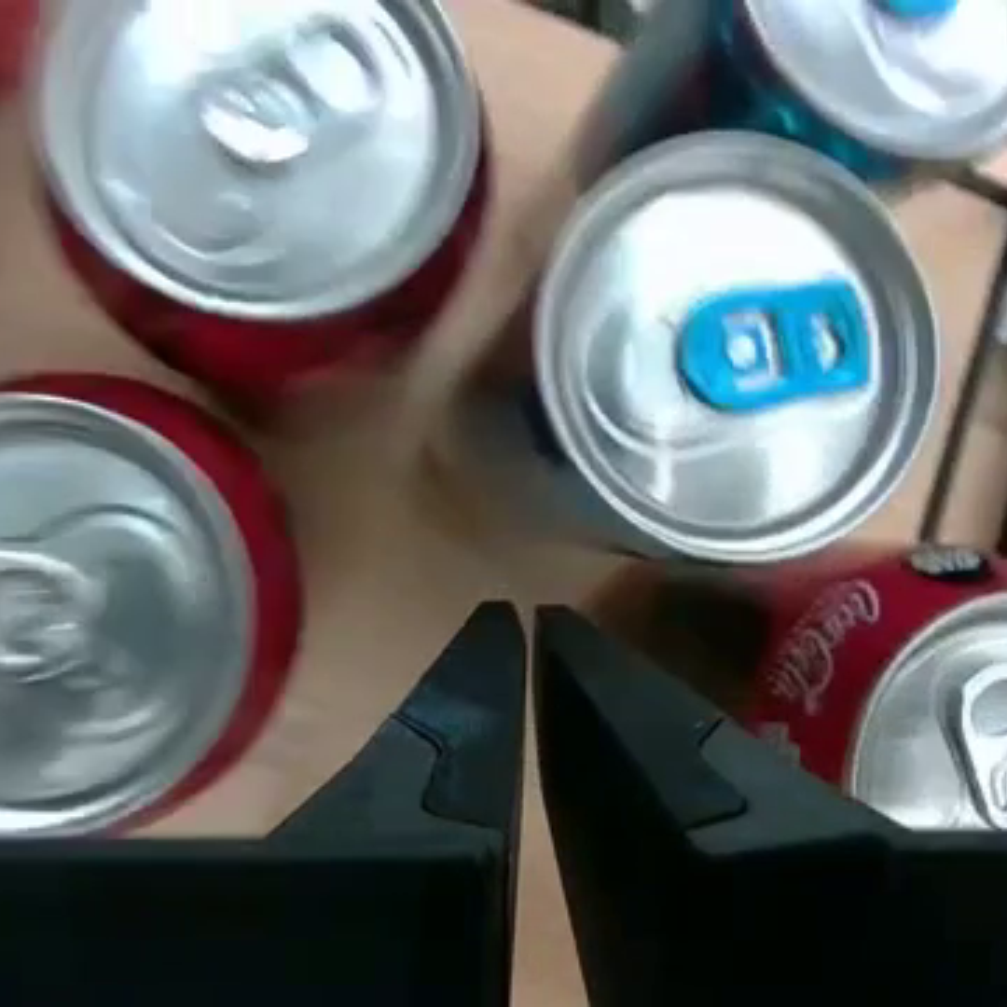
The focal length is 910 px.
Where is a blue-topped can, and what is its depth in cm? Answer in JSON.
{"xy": [697, 406], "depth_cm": 11.1}
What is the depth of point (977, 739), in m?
0.124
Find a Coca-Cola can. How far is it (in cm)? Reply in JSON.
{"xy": [51, 613], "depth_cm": 11.1}
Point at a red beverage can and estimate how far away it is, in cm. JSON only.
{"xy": [269, 144], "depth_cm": 11.5}
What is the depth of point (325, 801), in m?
0.062
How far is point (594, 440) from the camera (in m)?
0.110
